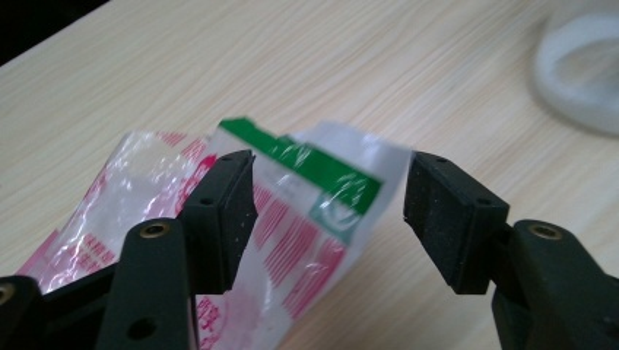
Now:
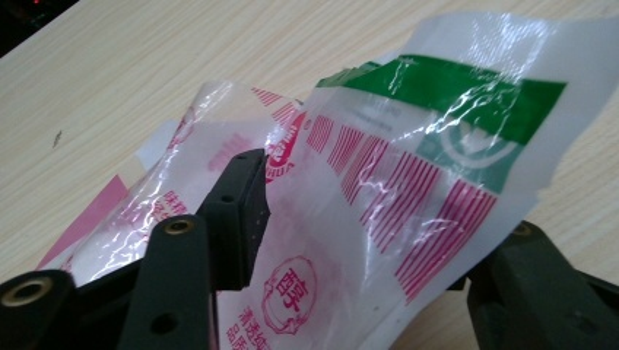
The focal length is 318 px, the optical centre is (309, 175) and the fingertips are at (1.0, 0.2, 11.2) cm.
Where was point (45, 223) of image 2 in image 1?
out of view
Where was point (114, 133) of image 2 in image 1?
[56, 188]
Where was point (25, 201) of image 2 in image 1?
out of view
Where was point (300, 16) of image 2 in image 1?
[232, 81]
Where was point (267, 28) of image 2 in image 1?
[205, 91]
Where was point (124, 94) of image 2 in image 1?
[67, 150]
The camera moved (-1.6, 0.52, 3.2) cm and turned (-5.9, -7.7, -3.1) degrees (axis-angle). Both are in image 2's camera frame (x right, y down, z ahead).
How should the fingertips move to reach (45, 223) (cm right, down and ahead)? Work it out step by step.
In image 1: out of view, so can't triangulate
Depth ~ 20.3 cm
Right of the camera ~ -17.0 cm
Down from the camera ~ 3.1 cm
From the fingertips = (right, down, depth) - fingertips = (-17.0, 3.1, 20.3) - (1.0, 0.2, 11.2) = (-18.0, 2.9, 9.1) cm
Would closing now pinch that exact spot? no
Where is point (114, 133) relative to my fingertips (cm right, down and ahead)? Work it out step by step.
In image 1: (56, 188)
Lens distortion: small, but the point shifts too little to triangulate reliably
Depth ~ 22.1 cm
Right of the camera = (x - centre x) * depth / focal length = (114 - 309) * 22.1 / 318 = -13.6 cm
Down from the camera = (y - centre y) * depth / focal length = (133 - 175) * 22.1 / 318 = -2.9 cm
From the fingertips = (right, down, depth) - fingertips = (-13.6, -2.9, 22.1) - (1.0, 0.2, 11.2) = (-14.6, -3.1, 10.9) cm
Would closing now pinch that exact spot? no
